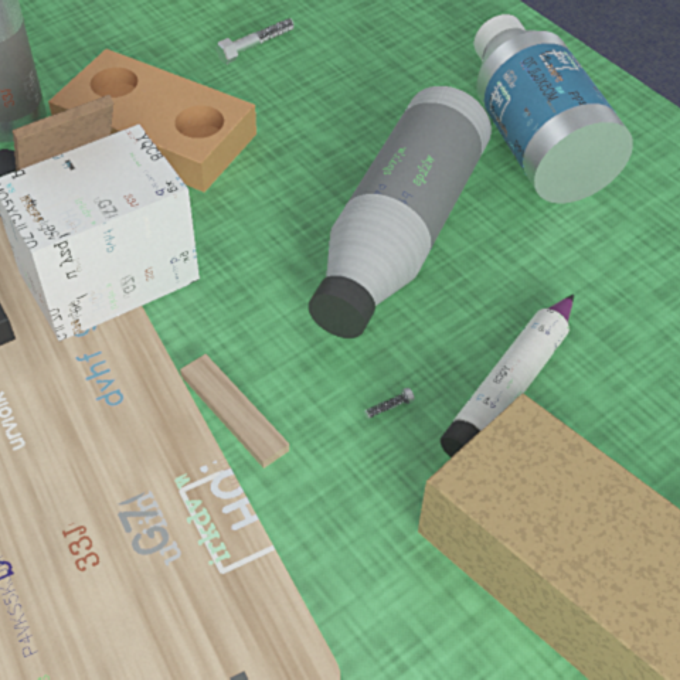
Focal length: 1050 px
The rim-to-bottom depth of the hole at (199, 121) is 0.6 in.
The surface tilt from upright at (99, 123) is 26 degrees.
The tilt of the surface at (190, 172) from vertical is 0 degrees.
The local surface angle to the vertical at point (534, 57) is 77 degrees.
